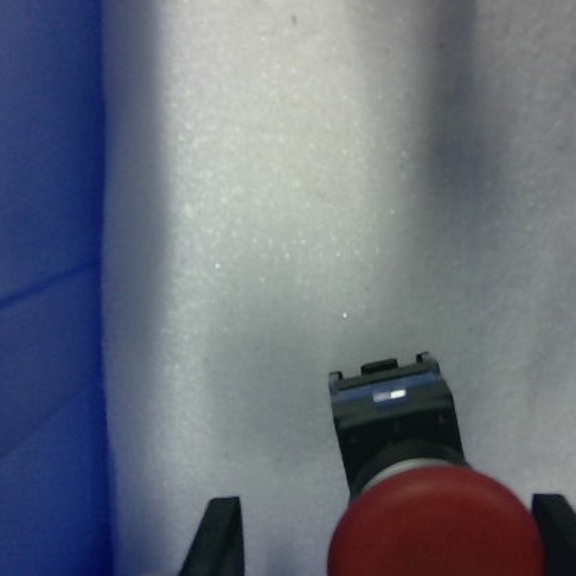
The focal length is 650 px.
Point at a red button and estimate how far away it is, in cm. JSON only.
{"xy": [436, 547], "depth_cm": 11.0}
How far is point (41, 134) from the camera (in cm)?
14.0
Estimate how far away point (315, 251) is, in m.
0.175
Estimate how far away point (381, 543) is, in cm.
11.0
